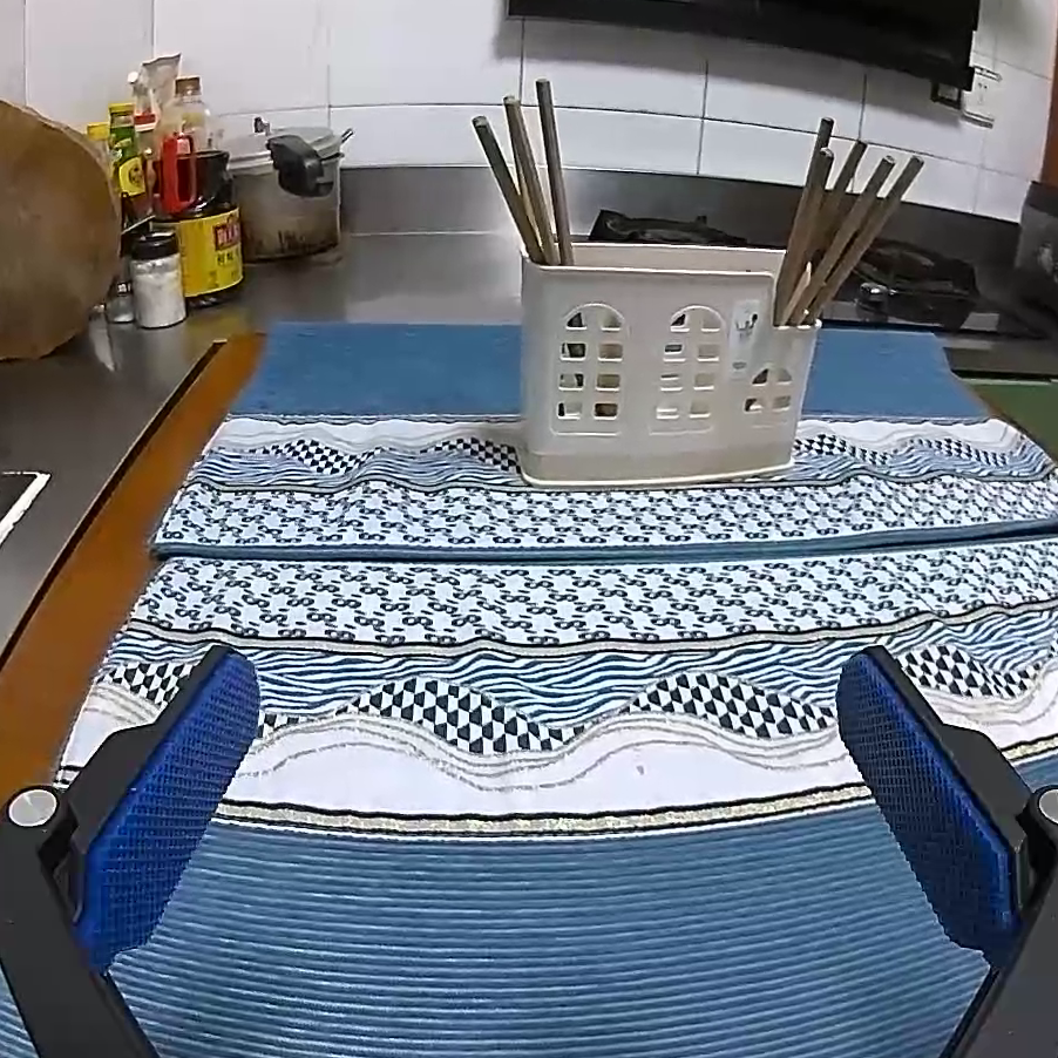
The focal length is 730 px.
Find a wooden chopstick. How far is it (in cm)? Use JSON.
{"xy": [562, 228], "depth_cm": 38.3}
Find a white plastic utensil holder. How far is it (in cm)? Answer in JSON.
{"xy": [659, 371], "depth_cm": 43.2}
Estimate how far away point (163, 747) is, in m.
0.08
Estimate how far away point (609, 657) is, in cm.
33.3
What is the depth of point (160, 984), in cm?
17.1
